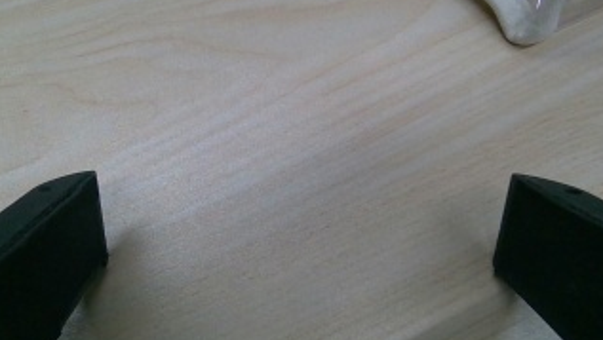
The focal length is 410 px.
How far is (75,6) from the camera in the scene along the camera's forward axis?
12.9 cm

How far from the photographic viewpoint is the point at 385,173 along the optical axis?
11.3 centimetres

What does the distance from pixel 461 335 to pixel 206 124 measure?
8.2 cm

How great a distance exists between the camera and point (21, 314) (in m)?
0.06

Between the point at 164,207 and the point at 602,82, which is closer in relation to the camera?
the point at 164,207

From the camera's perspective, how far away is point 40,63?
0.389ft

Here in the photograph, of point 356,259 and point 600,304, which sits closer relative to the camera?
point 600,304

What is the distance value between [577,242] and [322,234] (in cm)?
5.2

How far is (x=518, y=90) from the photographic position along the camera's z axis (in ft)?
0.42

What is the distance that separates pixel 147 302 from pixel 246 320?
0.92 inches

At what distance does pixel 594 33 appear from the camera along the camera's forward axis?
141mm

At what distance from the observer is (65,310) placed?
0.07 meters

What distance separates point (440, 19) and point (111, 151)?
111 millimetres

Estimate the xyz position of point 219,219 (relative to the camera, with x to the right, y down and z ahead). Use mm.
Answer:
(-21, 13, 103)

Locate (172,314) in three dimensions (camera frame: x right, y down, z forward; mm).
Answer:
(-30, 33, 92)

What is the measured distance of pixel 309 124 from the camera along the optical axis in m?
0.12

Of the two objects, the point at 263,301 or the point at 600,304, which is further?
the point at 263,301

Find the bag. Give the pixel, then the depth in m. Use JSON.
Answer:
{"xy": [525, 21], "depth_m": 0.136}
